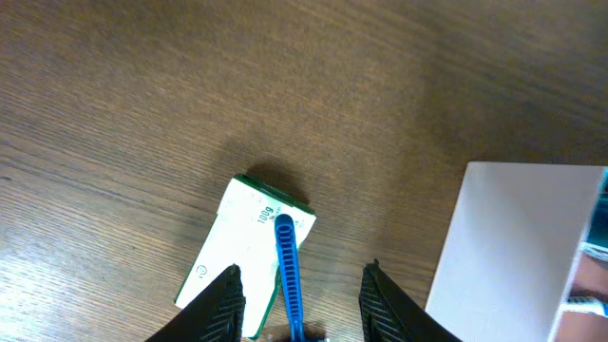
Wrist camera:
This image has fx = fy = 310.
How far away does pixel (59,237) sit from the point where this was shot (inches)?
8.0 in
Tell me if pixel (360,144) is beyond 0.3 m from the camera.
no
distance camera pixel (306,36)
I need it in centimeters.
20.8 cm
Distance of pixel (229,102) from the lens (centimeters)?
20.6 cm
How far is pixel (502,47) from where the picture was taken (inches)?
8.5 in
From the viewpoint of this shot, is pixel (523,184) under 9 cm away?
no
